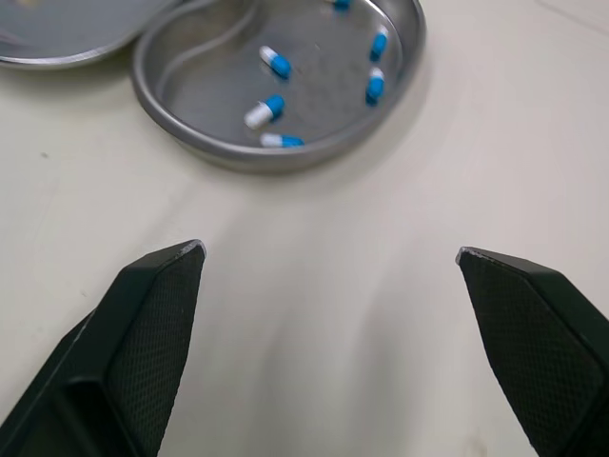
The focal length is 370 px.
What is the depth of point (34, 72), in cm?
18.0
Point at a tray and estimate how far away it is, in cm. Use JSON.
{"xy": [202, 75], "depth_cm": 19.4}
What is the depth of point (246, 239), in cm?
16.0
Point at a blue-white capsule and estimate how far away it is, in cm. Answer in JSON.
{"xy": [276, 61], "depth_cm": 20.1}
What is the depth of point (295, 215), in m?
0.169
